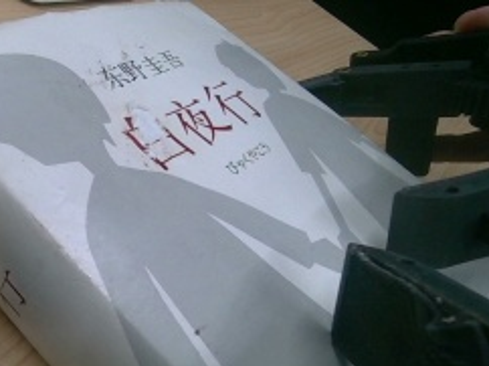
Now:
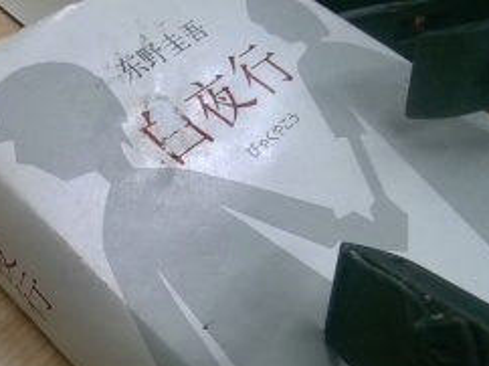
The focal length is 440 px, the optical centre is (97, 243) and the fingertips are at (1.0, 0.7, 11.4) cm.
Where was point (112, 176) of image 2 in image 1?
[95, 169]
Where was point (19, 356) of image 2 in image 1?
out of view
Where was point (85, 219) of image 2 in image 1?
[67, 207]
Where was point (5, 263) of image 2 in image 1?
out of view
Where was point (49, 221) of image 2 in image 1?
[27, 204]
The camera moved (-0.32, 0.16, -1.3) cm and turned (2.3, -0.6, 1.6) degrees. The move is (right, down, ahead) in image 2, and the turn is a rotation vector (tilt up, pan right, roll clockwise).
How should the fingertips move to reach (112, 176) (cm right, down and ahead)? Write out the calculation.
Match in image 1: (95, 169)
Lens distortion: small
Corrected for the turn = (95, 169) rotated by (-2.3, 0.6, -1.6) degrees = (98, 187)
Shift in x = 98 - 112 = -14 px
Pixels from centre = 98 - 97 = 1 px
Depth = (focal length * move right - pixels from centre * move ahead) / shift = (440 * (-0.32) - 1 * (-1.3)) / (-14) = (-140.8 - (-1.3)) / (-14) = -139.5 / (-14) = 10.0 cm
Right of the camera = (x - centre x) * depth / focal length = (112 - 97) * 10.0 / 440 = 0.3 cm
Down from the camera = (y - centre y) * depth / focal length = (176 - 243) * 10.0 / 440 = -1.5 cm
From the fingertips = (right, down, depth) - fingertips = (0.3, -1.5, 10.0) - (1.0, 0.7, 11.4) = (-0.7, -2.2, -1.4) cm
Between the fingers? no
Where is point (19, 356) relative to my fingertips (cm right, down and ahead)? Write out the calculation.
Match in image 1: out of view, so can't triangulate
Depth: about 12.2 cm
Right of the camera = (x - centre x) * depth / focal length = (19 - 97) * 12.2 / 440 = -2.2 cm
Down from the camera = (y - centre y) * depth / focal length = (356 - 243) * 12.2 / 440 = 3.1 cm
From the fingertips = (right, down, depth) - fingertips = (-2.2, 3.1, 12.2) - (1.0, 0.7, 11.4) = (-3.2, 2.4, 0.8) cm
Between the fingers? no
